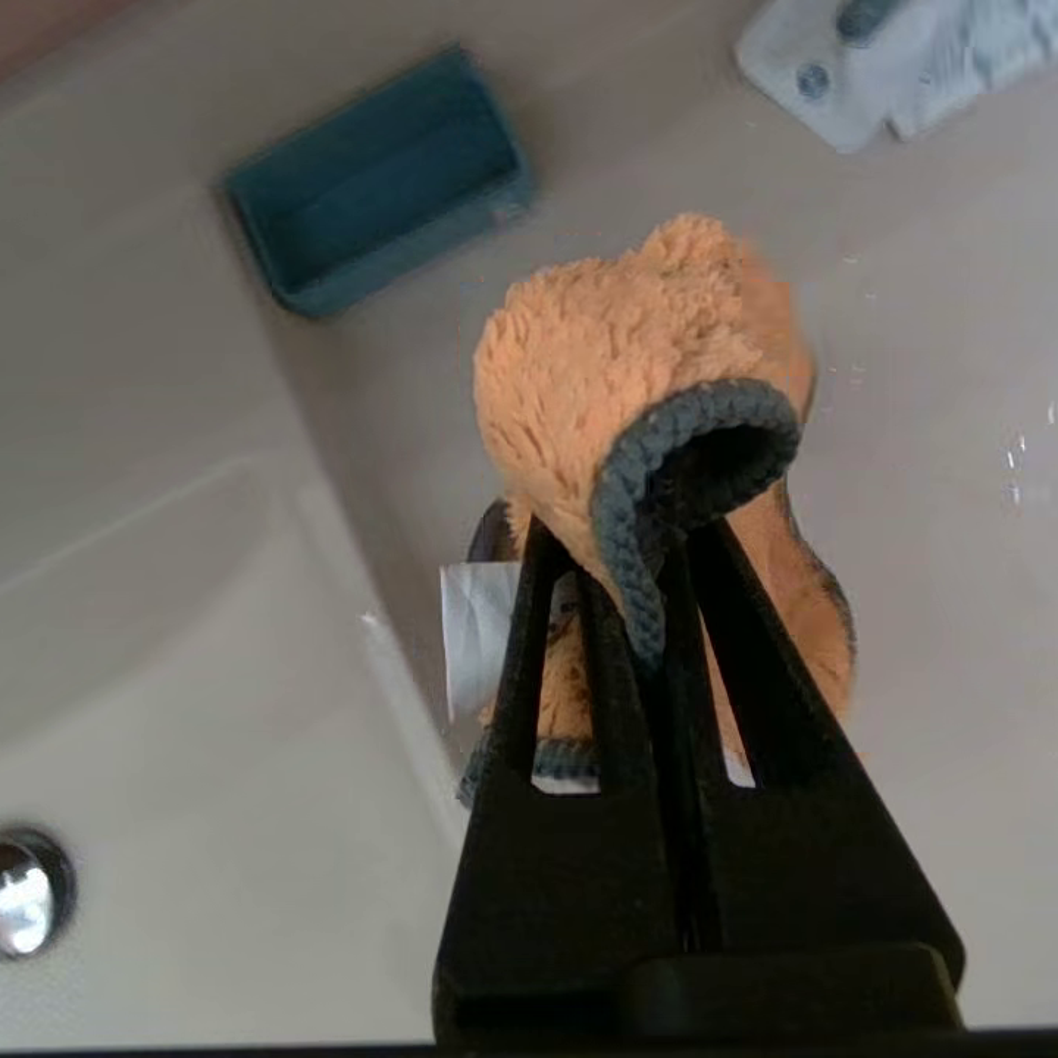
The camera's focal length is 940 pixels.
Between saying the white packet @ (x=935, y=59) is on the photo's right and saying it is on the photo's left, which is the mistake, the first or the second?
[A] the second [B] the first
A
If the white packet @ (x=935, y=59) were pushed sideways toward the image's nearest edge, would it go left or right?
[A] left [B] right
B
